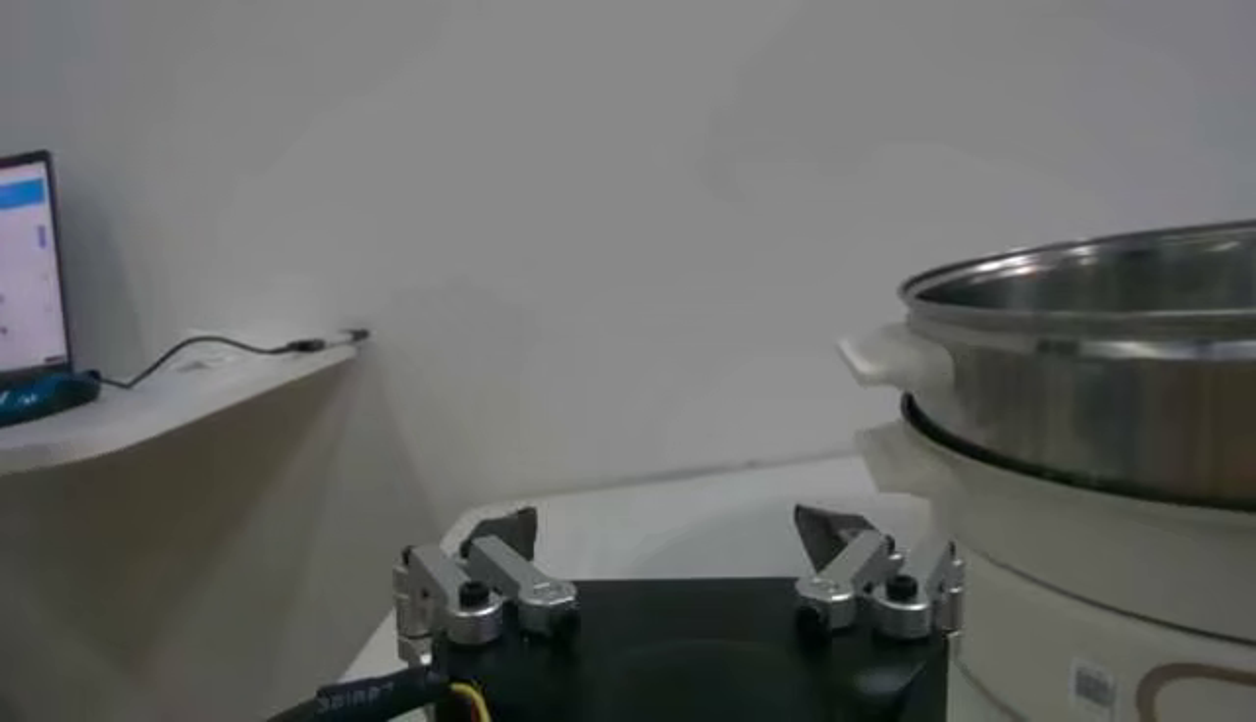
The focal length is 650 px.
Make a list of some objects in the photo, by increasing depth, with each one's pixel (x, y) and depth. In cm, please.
stainless steel steamer pot: [1119, 363]; 24.2 cm
white electric cooker: [1082, 605]; 27.9 cm

